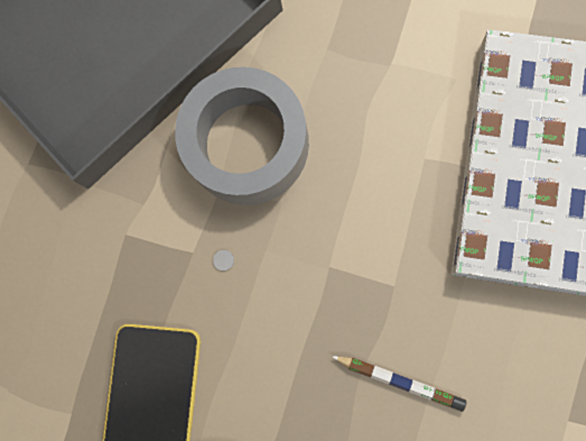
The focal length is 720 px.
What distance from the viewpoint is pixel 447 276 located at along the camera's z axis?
636mm

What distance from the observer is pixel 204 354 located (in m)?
0.64

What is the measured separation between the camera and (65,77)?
0.69 meters

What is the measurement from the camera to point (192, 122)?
0.62 metres

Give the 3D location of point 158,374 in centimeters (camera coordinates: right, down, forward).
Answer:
(-11.7, 13.4, 63.3)

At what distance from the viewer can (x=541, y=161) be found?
613 mm

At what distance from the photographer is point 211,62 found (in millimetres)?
656

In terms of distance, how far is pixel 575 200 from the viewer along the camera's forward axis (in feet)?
1.99

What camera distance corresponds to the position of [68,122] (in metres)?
0.68

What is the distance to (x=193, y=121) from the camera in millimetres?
625

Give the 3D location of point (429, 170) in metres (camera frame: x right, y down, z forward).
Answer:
(0.123, -0.045, 0.651)
